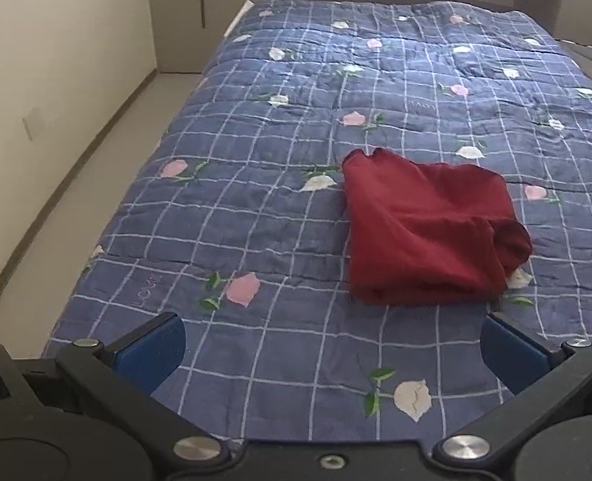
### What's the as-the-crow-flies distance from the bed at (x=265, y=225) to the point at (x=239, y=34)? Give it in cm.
77cm

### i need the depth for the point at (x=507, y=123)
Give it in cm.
82cm

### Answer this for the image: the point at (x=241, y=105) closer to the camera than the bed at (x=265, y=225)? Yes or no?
no

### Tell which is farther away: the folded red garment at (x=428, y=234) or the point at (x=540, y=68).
the point at (x=540, y=68)

